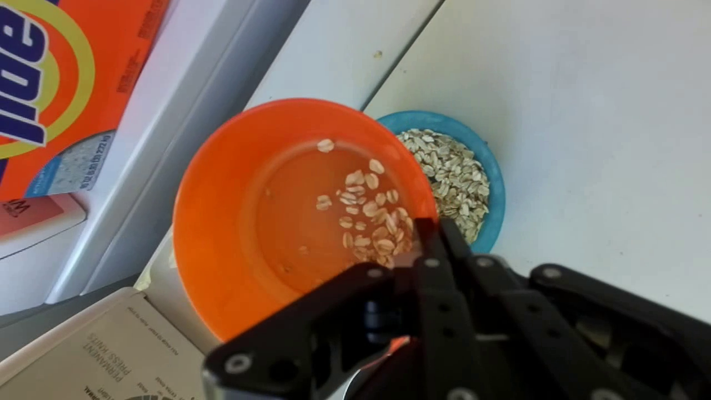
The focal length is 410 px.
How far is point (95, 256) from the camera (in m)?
0.455
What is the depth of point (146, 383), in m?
0.342
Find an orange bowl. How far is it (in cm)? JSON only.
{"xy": [217, 221], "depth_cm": 19.9}
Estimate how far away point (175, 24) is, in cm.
36.0
